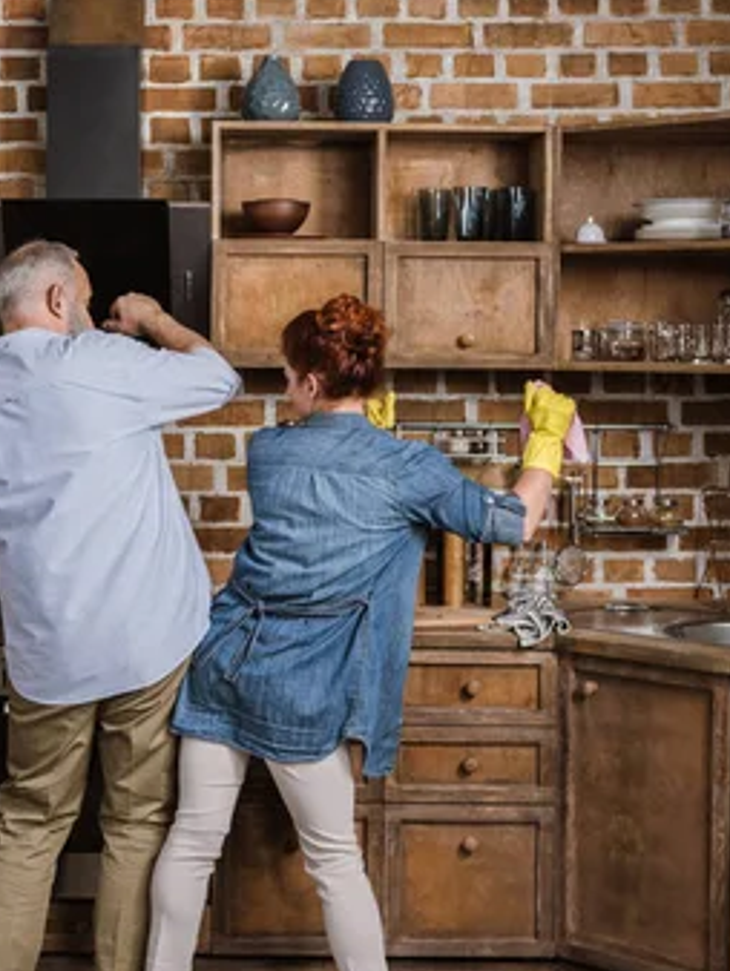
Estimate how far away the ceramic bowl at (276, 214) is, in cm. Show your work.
Opposite edges: (240, 213), (310, 213)
Actual size: about 17.5 cm
Apparent size = 310 - 240 = 70 px
Focal length: about 1870 px
Distance from the camera = focal length * actual size / apparent size = 1870 * 17.5 / 70 = 467.5 cm
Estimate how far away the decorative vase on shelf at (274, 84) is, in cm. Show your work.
Opposite edges: (270, 54), (270, 120)
Actual size: about 16.8 cm
Apparent size = 120 - 54 = 66 px
Distance from the camera = focal length * actual size / apparent size = 1870 * 16.8 / 66 = 476.0 cm
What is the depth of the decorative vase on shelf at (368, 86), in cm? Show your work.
Opposite edges: (364, 57), (364, 122)
Actual size: about 16.4 cm
Apparent size = 122 - 57 = 65 px
Distance from the camera = focal length * actual size / apparent size = 1870 * 16.4 / 65 = 471.8 cm
